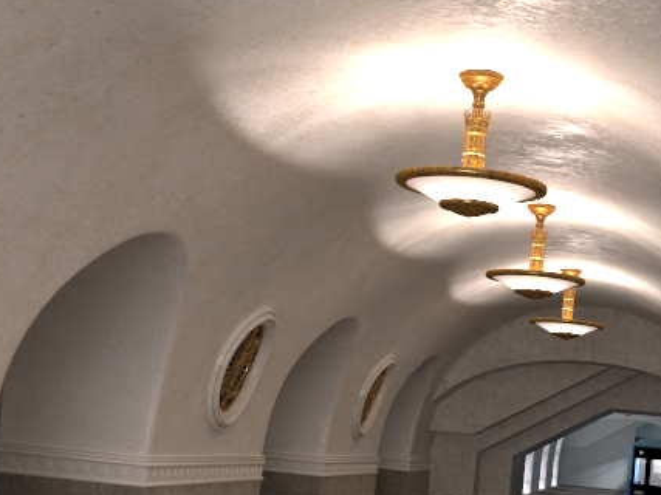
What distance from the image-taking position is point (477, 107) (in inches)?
358

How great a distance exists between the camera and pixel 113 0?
690 cm

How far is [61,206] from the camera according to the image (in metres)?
8.36

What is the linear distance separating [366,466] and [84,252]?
433 inches

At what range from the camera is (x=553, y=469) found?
56675mm

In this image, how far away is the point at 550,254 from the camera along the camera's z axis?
17.1m

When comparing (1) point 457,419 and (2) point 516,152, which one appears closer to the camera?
(2) point 516,152

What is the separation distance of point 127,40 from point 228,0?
56 cm

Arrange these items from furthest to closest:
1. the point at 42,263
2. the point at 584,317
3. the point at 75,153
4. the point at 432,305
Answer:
the point at 584,317 > the point at 432,305 > the point at 42,263 > the point at 75,153

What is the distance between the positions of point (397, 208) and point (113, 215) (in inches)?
172

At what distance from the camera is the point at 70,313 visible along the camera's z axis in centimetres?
1125

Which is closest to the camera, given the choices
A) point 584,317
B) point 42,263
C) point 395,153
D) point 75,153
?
point 75,153

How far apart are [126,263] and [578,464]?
51097mm

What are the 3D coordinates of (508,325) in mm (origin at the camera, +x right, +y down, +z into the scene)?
(3036, 1332, 23234)

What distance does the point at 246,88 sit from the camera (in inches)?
341

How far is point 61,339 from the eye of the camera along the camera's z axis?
37.4 ft

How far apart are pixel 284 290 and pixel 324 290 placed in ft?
3.66

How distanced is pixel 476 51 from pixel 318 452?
30.4ft

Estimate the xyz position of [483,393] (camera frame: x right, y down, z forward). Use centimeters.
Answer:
(271, 259, 2405)

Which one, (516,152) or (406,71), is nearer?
(406,71)

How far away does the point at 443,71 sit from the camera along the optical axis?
29.9 feet

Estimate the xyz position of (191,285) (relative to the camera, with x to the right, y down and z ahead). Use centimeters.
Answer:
(-108, 30, 1088)
